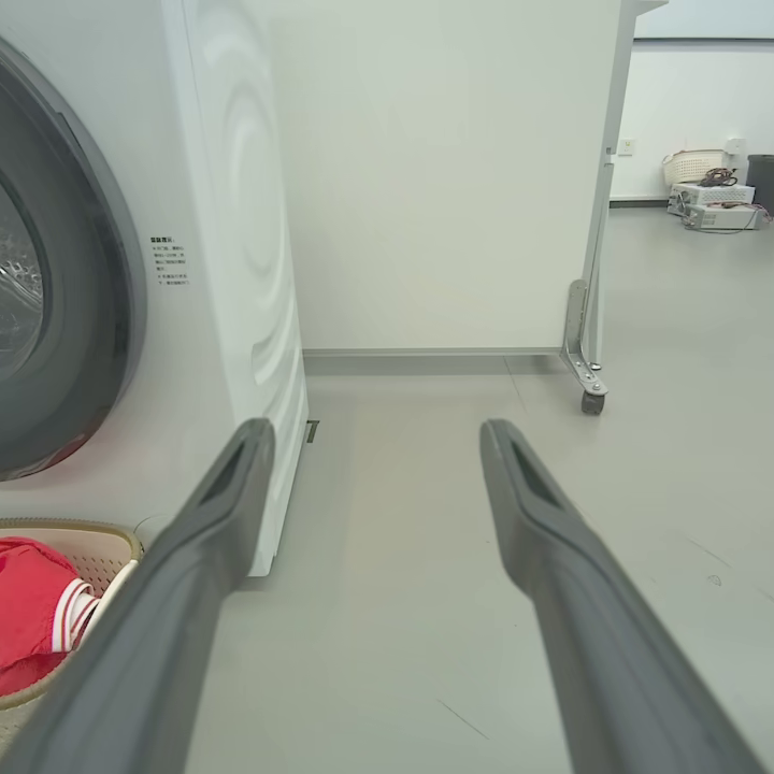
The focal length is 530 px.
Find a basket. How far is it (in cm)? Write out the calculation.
Position in the image: (688, 165)
Edges: (663, 170), (726, 161)
Span in pixels = sqrt((726 - 663)**2 + (170 - 161)**2) = 64 px
True span ~ 30.8 cm
Distance = focal length * true span / span in pixels = 530 * 30.8 / 64 = 255.1 cm
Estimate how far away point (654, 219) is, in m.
2.601
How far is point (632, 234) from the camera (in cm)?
234.1
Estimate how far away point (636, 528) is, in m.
0.758
